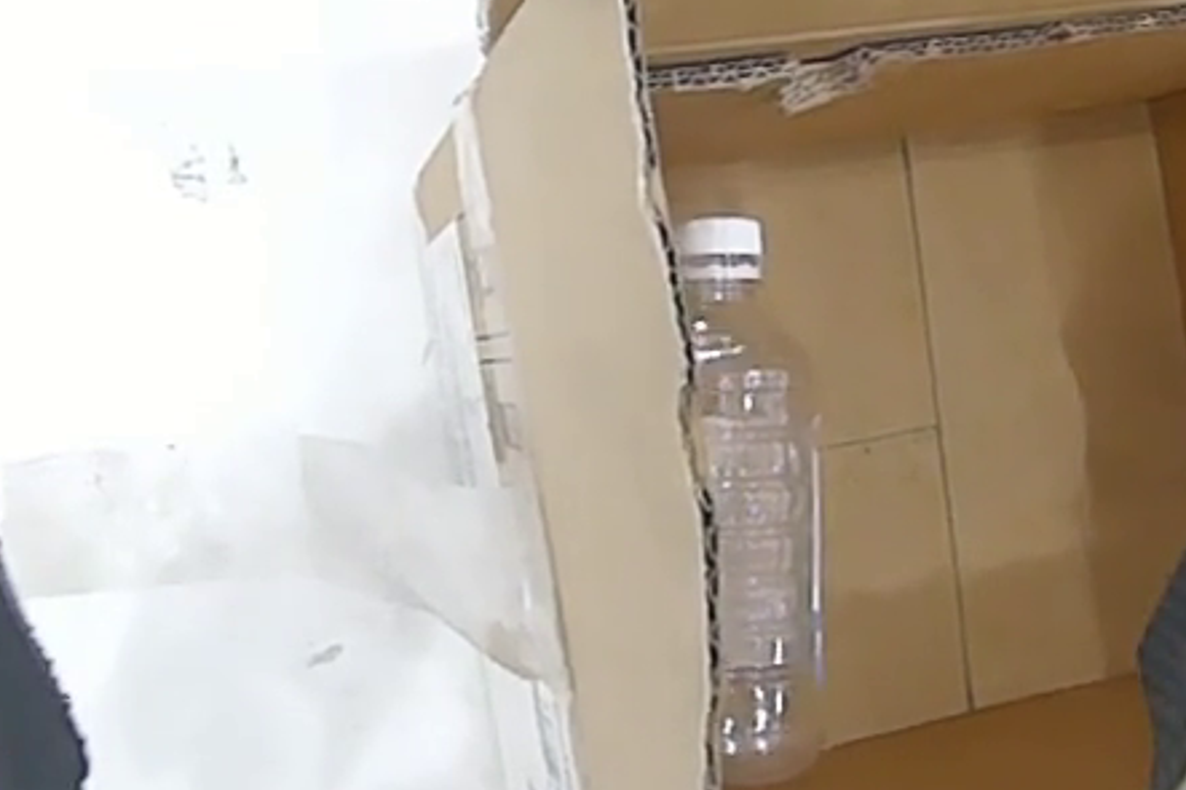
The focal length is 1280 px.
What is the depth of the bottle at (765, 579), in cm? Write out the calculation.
True span ≈ 19.1 cm
Endpoints: (734, 217), (782, 778)
Span in pixels = sqrt((782 - 734)^2 + (778 - 217)^2) = 563 px
Depth = focal length * true span / span in pixels = 1280 * 19.1 / 563 = 43.4 cm
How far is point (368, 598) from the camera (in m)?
0.441
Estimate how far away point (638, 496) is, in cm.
17.2
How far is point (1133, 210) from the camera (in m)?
0.502
